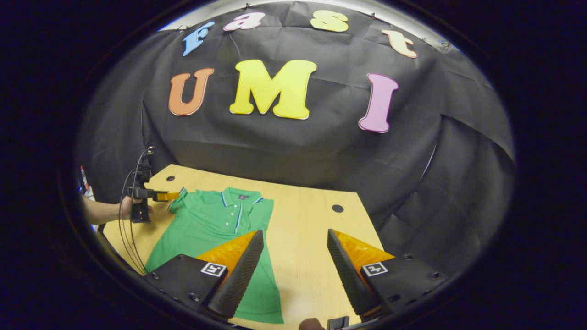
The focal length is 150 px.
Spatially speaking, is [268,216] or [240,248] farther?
[268,216]

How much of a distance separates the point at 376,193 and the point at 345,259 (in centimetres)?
75.2

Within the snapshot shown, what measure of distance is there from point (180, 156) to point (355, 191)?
40.46 inches

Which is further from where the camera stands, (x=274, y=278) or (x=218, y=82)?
(x=218, y=82)

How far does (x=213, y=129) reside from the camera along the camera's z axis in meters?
0.607

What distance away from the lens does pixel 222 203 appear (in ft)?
1.713

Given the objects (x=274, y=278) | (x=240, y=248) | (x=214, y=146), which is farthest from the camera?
(x=214, y=146)

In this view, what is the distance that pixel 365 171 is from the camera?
65.3 cm

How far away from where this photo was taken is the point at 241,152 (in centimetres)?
66.3

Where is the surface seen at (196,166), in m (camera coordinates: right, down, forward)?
(-0.559, -0.015, 0.712)

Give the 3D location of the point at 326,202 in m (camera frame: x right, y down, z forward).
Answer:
(0.144, 0.169, 0.628)

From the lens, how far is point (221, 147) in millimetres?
649

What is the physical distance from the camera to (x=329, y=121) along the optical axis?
562 mm

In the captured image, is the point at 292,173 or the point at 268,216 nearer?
the point at 268,216

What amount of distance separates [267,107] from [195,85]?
1.398 ft

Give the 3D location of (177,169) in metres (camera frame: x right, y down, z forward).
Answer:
(-0.711, 0.006, 0.689)

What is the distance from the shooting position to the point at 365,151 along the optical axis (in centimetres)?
60.5

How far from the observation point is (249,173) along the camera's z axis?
718 millimetres

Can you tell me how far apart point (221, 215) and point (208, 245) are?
14.6 cm

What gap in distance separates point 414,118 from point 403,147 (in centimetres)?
17.9

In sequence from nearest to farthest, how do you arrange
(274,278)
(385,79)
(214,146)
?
1. (274,278)
2. (385,79)
3. (214,146)

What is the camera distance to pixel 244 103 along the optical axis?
21.89 inches

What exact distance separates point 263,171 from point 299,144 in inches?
9.34
